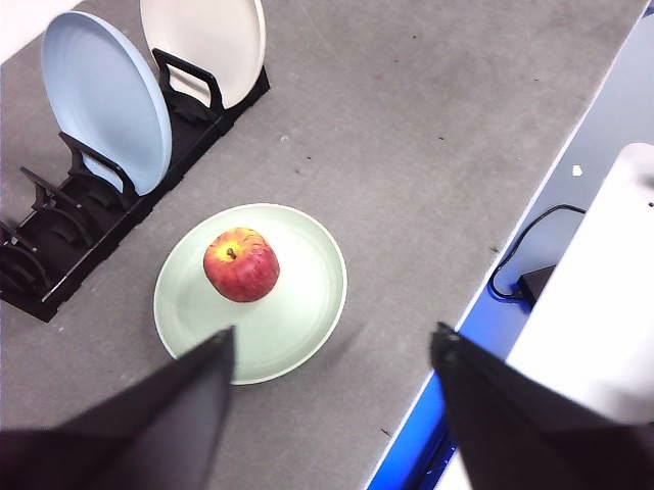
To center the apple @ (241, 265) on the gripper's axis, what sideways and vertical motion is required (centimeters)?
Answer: Left: 9.0 centimeters and down: 10.5 centimeters
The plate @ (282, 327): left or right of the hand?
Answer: Left
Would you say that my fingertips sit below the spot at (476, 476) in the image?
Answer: No
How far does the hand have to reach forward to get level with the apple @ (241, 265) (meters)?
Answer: 0.301 meters
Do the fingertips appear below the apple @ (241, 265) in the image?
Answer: Yes
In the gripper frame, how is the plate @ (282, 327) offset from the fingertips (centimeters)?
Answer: Left: 5.4 centimeters, down: 17.5 centimeters and forward: 30.4 centimeters
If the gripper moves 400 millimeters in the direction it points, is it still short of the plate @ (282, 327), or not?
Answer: No
